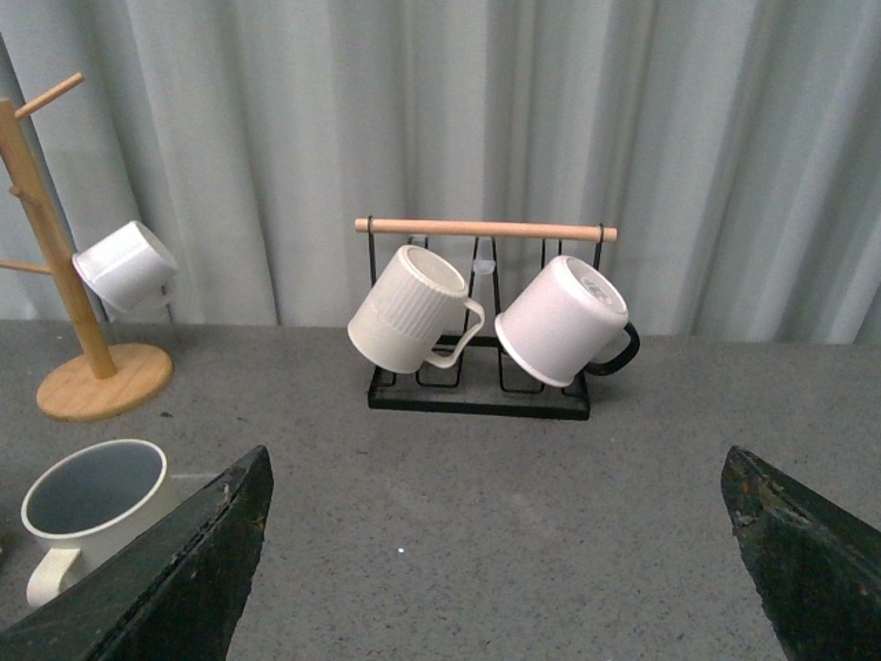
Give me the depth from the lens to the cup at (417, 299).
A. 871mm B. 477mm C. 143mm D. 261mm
B
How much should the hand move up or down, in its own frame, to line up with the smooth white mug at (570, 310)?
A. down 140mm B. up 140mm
A
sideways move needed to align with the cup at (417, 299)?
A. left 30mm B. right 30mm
A
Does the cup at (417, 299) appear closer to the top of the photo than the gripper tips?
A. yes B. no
A
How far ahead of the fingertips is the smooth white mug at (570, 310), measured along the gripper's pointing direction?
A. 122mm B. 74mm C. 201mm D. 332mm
D
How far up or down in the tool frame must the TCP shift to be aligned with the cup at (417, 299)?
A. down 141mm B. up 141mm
A
